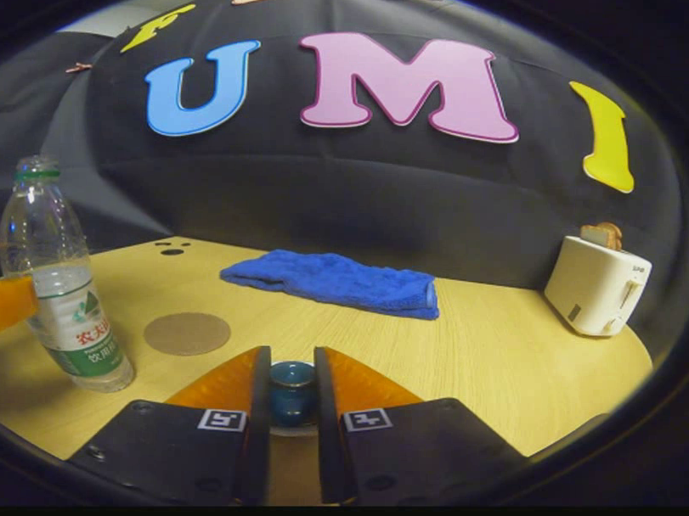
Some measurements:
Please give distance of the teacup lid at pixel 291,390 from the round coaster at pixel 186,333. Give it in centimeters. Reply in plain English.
Straight-line distance, the teacup lid at pixel 291,390 to the round coaster at pixel 186,333: 22.5 cm.
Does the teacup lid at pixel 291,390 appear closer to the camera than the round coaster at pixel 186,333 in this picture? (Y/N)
Y
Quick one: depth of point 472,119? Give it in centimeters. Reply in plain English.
Point 472,119 has a depth from the camera of 38.6 cm.
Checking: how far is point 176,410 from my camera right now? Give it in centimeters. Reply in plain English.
Point 176,410 has a depth from the camera of 6.0 cm.
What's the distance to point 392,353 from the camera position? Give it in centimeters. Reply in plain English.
The camera sees point 392,353 at a depth of 27.5 cm.
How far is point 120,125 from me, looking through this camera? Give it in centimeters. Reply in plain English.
Looking through the camera, point 120,125 is about 51.0 cm away.
